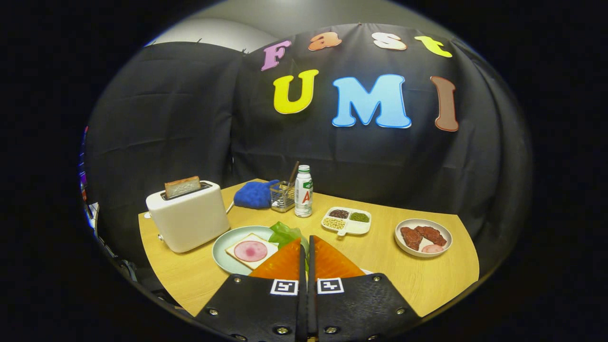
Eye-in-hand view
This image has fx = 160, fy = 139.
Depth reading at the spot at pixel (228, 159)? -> 1145mm
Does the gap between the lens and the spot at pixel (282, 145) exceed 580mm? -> Yes
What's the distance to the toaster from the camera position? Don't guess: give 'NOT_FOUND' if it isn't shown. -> 280mm
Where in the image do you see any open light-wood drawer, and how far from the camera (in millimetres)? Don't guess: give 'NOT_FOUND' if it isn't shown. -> NOT_FOUND
